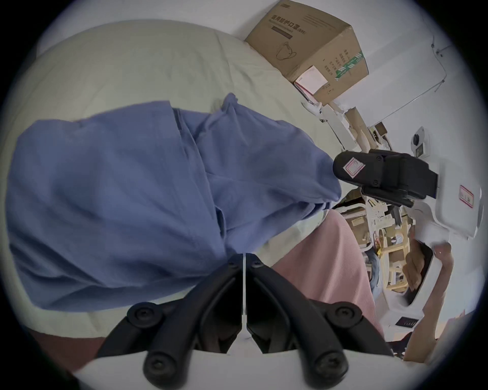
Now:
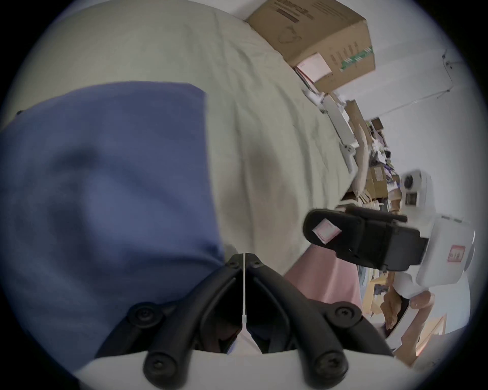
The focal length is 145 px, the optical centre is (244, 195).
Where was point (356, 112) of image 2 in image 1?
[357, 118]
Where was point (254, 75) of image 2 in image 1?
[256, 93]
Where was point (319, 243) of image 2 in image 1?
moved
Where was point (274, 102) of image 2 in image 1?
[273, 114]
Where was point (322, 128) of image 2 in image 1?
[320, 135]
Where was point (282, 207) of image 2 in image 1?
hidden
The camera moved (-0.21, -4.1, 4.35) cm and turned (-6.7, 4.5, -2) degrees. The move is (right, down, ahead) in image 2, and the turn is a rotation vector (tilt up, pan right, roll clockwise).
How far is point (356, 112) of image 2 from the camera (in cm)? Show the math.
In image 1: (357, 118)
Lens distortion: too large to triangulate
Depth by eye ~ 103.9 cm
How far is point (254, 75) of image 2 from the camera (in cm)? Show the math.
In image 1: (256, 93)
Lens distortion: too large to triangulate
Depth by eye ~ 19.9 cm
